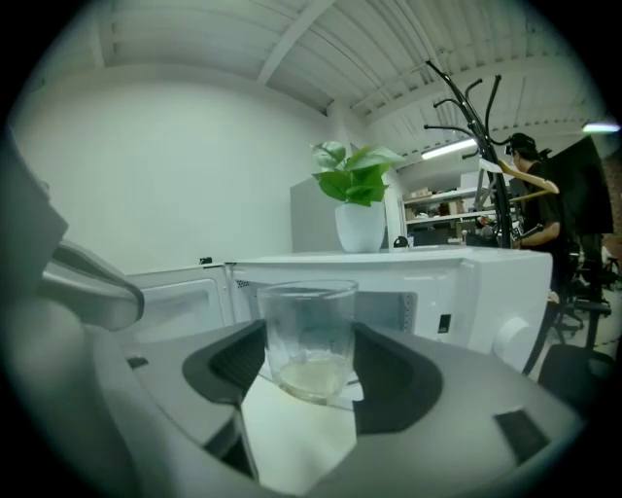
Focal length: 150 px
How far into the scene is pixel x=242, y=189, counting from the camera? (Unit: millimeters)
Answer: 893 mm.
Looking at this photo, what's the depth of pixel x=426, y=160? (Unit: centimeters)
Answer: 247.8 cm.
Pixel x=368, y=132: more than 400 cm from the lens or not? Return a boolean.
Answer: False
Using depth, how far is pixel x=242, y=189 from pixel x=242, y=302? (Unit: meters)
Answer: 0.872 m.
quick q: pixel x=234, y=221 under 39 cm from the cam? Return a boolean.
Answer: False
